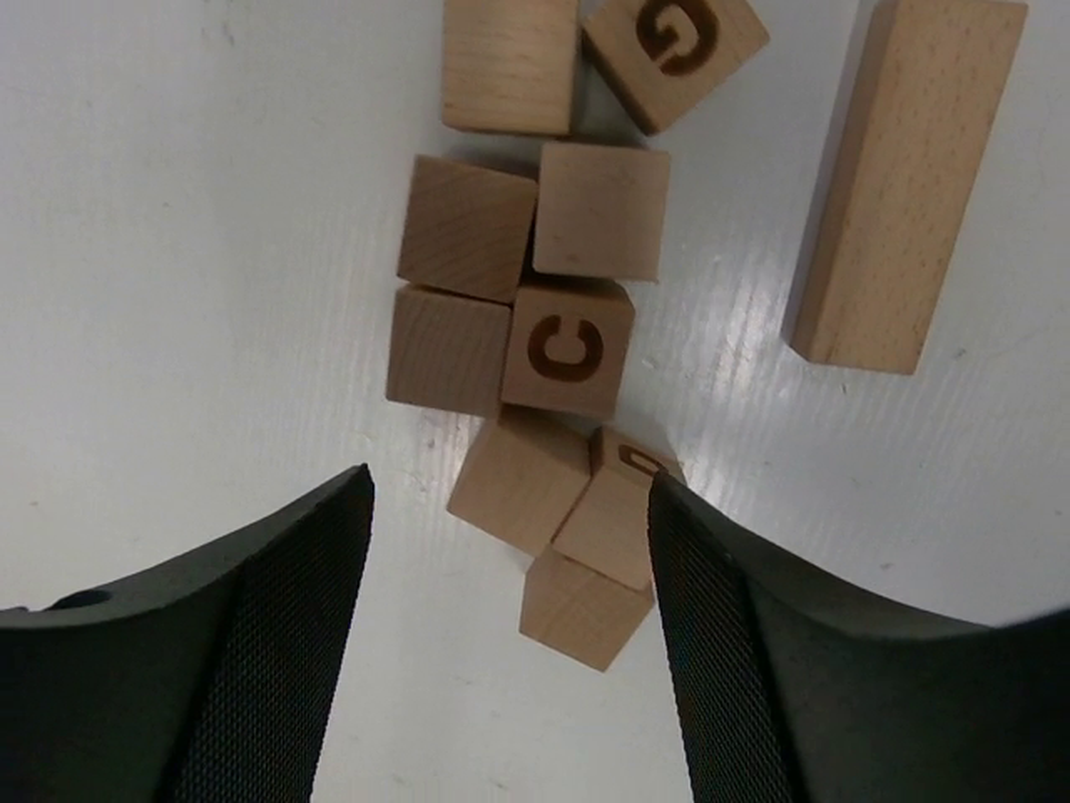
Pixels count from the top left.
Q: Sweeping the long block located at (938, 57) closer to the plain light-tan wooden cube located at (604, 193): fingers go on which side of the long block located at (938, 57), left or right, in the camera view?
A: right
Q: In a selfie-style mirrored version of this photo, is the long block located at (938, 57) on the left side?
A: yes
